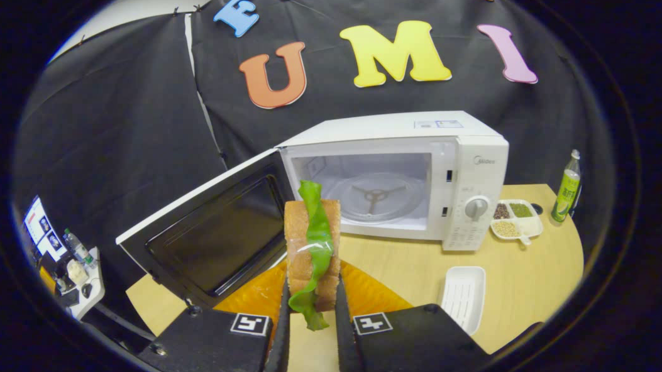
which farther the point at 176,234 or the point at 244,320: The point at 176,234
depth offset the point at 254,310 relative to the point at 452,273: -18.9 centimeters
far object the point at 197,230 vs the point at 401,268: The point at 401,268
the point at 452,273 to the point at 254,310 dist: 31.9 centimeters
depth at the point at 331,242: 10.9 centimeters
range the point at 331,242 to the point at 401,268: 30.3 centimeters
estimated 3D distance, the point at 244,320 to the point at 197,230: 26.7 centimeters
